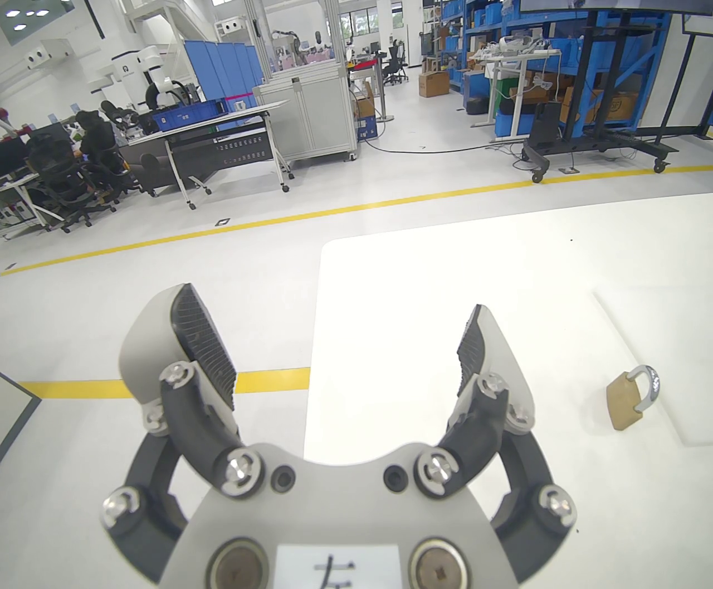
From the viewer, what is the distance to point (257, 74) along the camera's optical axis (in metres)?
3.254

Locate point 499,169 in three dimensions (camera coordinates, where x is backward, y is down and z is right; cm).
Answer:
(-221.5, -106.9, 130.5)

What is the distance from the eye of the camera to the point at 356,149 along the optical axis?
3200mm

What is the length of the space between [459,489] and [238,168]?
3944mm

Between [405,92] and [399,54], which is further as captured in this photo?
[399,54]

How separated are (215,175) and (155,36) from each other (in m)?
2.671

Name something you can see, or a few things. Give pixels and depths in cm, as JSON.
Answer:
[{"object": "padlock", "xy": [629, 400], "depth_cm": 21.6}]

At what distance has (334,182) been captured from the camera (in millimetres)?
2572

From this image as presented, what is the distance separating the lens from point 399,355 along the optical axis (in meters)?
0.323

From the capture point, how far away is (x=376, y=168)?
8.736 feet

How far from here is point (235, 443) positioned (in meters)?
0.070

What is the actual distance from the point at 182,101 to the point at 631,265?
12.515 feet

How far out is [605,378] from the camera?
0.259m

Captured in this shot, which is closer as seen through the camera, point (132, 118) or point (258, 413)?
point (258, 413)

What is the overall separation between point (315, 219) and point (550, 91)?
8.605 ft

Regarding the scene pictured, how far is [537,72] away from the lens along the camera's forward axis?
7.947 feet

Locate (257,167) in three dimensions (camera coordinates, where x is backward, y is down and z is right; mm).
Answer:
(-3257, -1575, -1110)
